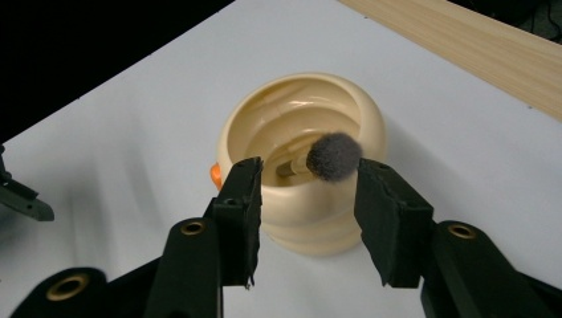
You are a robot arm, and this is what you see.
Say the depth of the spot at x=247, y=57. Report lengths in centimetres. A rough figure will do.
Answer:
Its depth is about 37 cm.
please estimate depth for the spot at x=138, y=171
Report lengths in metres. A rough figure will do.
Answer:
0.32 m from the camera.
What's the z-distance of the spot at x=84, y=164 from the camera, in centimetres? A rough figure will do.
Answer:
The depth is 35 cm.
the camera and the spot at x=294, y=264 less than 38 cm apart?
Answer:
Yes.
